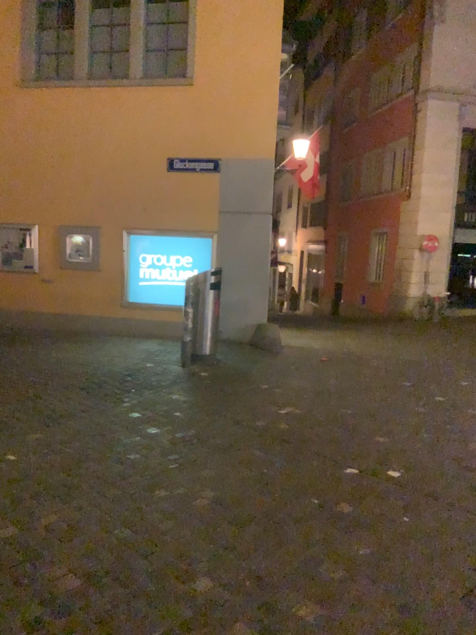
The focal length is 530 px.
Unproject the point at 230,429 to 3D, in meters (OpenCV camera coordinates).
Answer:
(-0.05, 1.00, 4.47)

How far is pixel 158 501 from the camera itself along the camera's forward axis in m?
3.13

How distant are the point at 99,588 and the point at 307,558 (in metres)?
0.99

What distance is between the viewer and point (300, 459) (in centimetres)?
387

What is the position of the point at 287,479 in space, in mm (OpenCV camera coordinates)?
(336, 1118, 3525)

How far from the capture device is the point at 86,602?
2236 mm

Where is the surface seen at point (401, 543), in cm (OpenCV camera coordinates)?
(86, 122, 278)

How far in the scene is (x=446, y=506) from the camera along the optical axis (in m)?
3.24

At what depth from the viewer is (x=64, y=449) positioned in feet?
12.7

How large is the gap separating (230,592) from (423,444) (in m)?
2.50

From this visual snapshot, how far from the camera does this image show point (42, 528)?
2.78 meters

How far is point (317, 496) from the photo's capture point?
3283 mm

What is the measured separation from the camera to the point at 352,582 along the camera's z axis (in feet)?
7.95

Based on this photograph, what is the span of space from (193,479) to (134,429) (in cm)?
106

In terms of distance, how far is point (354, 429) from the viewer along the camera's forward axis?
4.56 m
